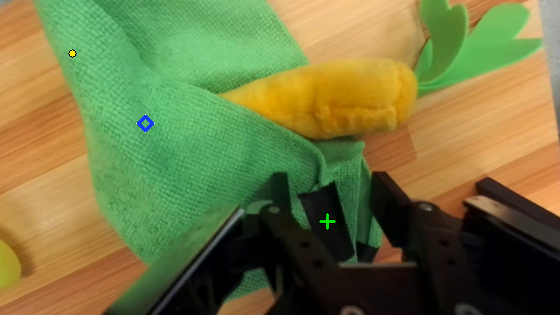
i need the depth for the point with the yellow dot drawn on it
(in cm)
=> 13.8
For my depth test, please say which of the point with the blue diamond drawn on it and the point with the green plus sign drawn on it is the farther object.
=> point with the green plus sign drawn on it
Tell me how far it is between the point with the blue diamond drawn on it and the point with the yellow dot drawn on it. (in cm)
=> 4.1
